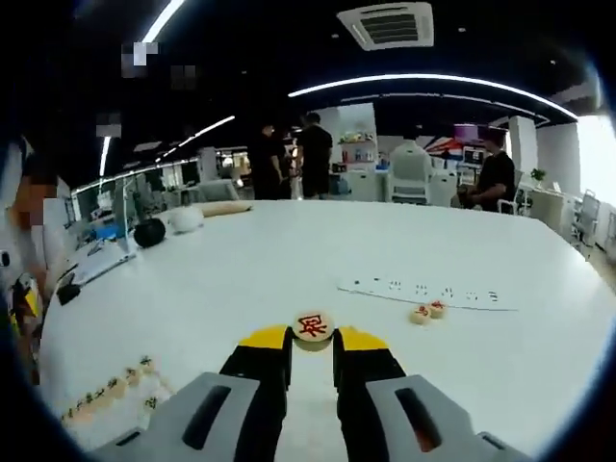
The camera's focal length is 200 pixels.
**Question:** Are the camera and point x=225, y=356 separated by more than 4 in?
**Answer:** Yes.

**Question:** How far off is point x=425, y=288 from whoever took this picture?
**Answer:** 10.6 in.

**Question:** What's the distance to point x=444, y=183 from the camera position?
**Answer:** 87.9 in.

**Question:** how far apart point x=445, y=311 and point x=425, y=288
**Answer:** 2.3 in.

